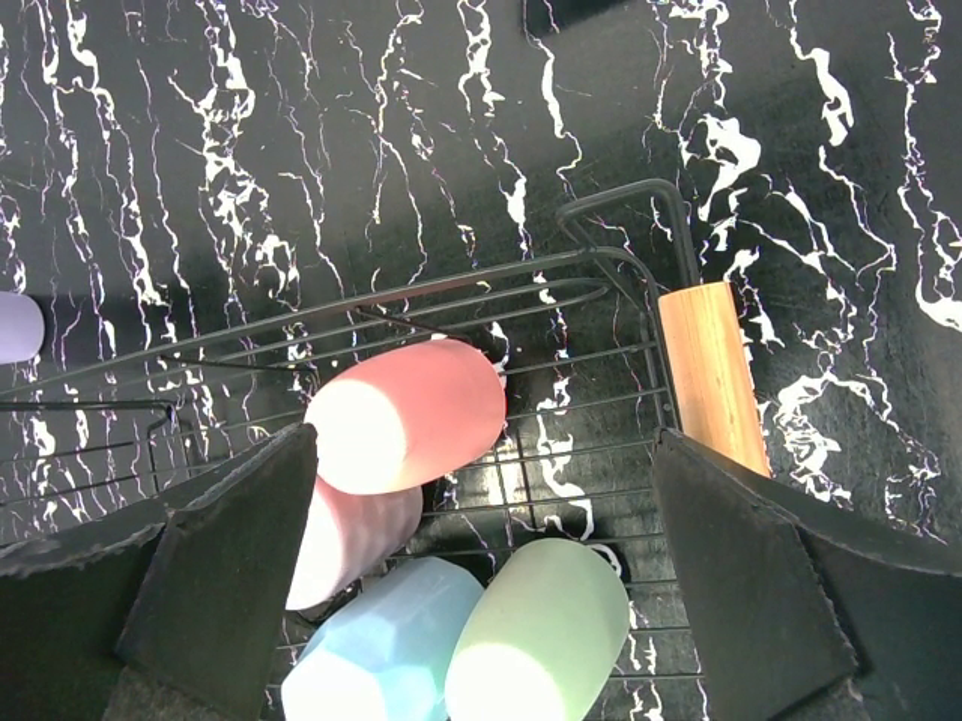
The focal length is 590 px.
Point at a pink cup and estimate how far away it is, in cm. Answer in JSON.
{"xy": [415, 412], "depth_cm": 26.1}
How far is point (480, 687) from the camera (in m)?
0.24
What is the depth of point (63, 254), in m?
0.51
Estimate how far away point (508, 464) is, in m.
0.37
